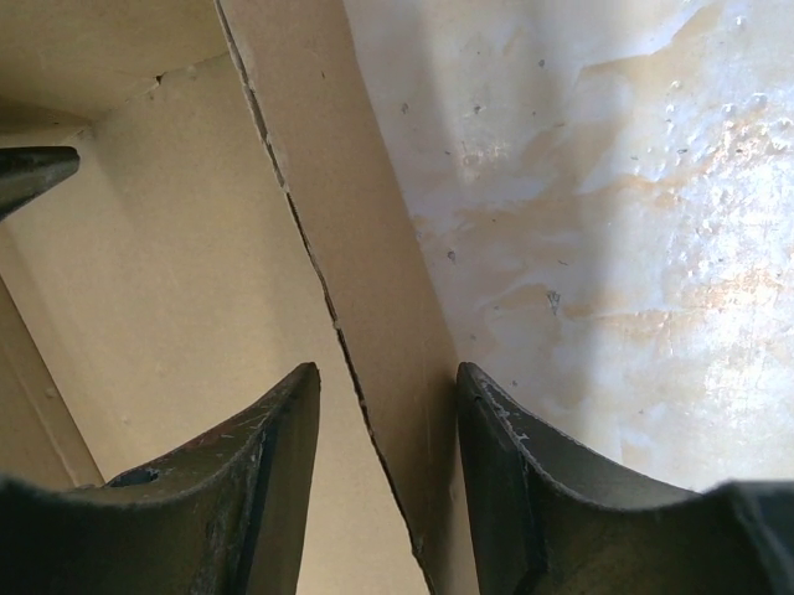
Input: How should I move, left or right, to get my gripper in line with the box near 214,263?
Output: Confirmed: left.
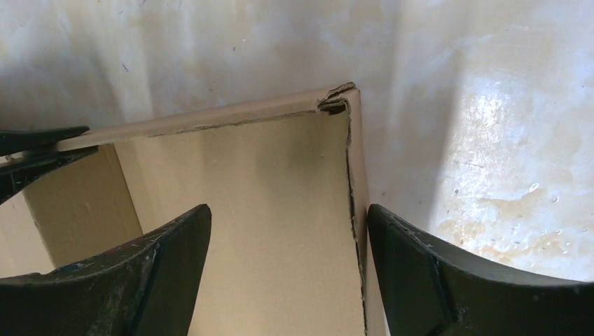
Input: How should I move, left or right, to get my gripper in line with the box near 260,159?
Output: Confirmed: left.
